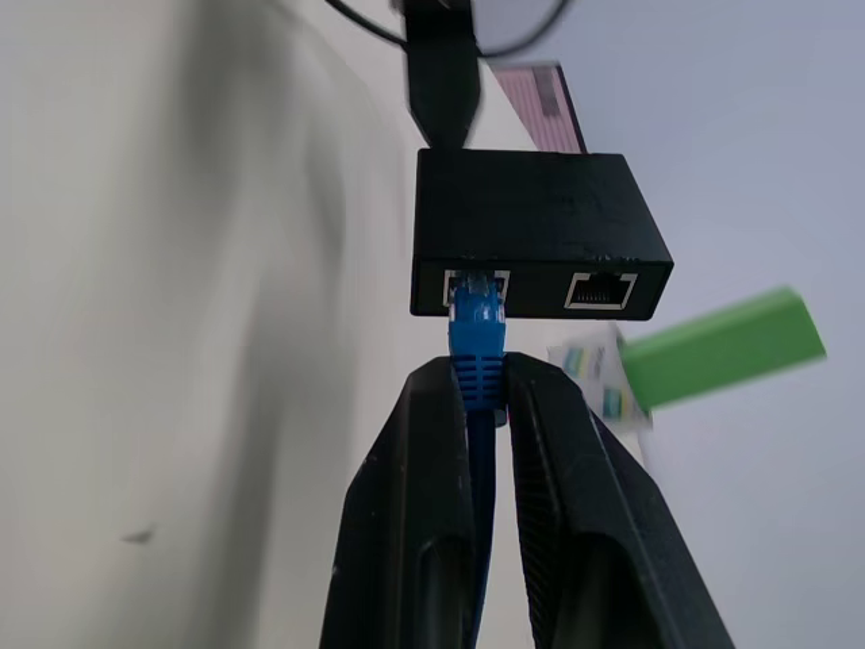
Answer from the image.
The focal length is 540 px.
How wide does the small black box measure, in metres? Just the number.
0.055

